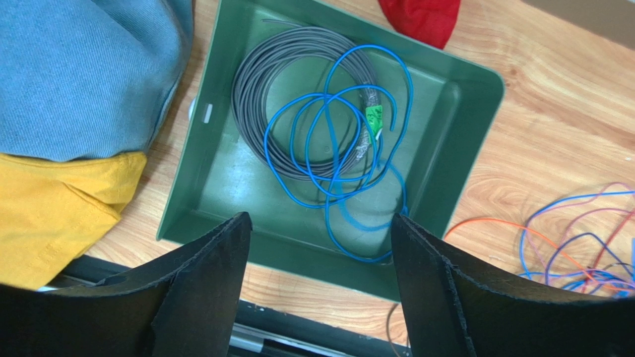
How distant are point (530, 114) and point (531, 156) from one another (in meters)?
0.039

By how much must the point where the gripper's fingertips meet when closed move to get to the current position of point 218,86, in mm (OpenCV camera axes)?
(-74, -88, 83)

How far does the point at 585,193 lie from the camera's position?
306 millimetres

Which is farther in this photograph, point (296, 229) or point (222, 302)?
point (296, 229)

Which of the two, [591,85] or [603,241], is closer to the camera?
[591,85]

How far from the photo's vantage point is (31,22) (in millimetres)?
156

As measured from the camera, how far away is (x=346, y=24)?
22.7 cm

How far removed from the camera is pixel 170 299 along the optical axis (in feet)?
0.232

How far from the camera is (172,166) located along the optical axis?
0.898 ft

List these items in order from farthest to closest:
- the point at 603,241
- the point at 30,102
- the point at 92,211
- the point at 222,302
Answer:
the point at 603,241 → the point at 92,211 → the point at 30,102 → the point at 222,302

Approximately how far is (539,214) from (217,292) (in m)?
0.318

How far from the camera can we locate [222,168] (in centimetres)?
27.6

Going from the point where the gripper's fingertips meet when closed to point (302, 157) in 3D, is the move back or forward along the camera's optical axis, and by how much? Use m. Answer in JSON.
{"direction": "forward", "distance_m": 0.129}

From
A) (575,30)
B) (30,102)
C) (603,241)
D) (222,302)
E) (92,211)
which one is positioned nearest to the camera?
(222,302)

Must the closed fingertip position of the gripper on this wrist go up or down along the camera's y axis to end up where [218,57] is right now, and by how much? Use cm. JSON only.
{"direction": "up", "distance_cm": 10.1}

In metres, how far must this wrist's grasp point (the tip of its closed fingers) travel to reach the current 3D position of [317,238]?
0.150

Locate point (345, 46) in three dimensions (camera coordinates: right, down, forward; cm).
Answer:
(1.8, -10.7, 25.5)

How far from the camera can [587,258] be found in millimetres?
319

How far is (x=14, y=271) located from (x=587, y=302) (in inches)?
14.47

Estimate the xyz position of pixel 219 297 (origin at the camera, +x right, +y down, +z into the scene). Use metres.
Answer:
(-0.033, 0.038, 0.104)

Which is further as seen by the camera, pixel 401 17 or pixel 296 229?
pixel 296 229

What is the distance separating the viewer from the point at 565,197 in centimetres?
30.5

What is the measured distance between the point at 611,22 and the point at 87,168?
0.423 meters

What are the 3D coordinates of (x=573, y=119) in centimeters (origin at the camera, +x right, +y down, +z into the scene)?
(23.0, -5.7, 29.1)

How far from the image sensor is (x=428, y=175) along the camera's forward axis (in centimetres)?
28.7

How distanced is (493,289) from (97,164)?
23.5 cm

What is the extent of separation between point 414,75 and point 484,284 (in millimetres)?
234
